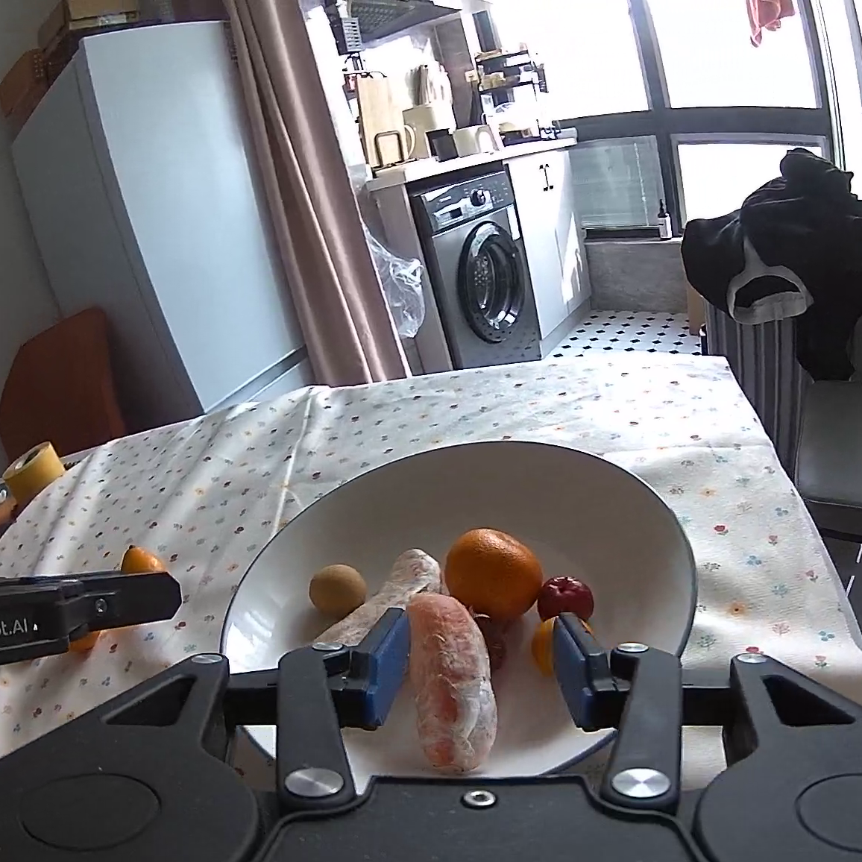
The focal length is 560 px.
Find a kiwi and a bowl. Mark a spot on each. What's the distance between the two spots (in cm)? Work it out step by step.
Kiwi: at (337, 588), depth ≈ 25.4 cm
Bowl: at (612, 505), depth ≈ 25.7 cm
Offset in the image plane ≈ 13.5 cm
Depth offset = 25.7 - 25.4 = 0.3 cm
Straight-line distance = √(offset in the image plane² + depth offset²) = √(13.5² + 0.3²) = 13.5 cm
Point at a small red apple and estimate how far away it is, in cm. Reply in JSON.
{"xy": [565, 597], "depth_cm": 22.3}
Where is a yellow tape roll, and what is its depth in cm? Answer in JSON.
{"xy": [33, 470], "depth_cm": 49.3}
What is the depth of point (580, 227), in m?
2.46
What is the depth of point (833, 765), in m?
0.05
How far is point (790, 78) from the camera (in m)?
1.63
